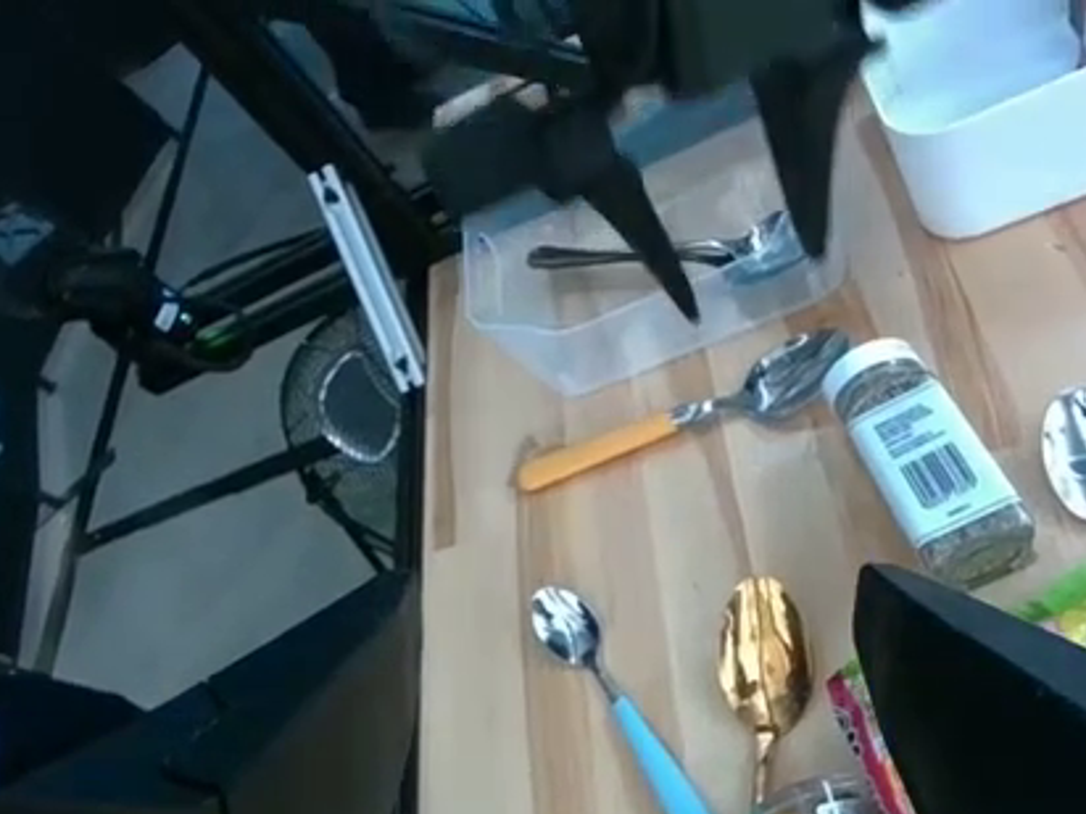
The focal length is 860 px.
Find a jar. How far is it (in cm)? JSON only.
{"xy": [958, 509], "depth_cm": 32.6}
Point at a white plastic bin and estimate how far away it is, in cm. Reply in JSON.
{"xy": [1021, 130], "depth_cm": 37.3}
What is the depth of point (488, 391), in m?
0.537
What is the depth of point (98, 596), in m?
2.038
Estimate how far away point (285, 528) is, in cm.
183.3
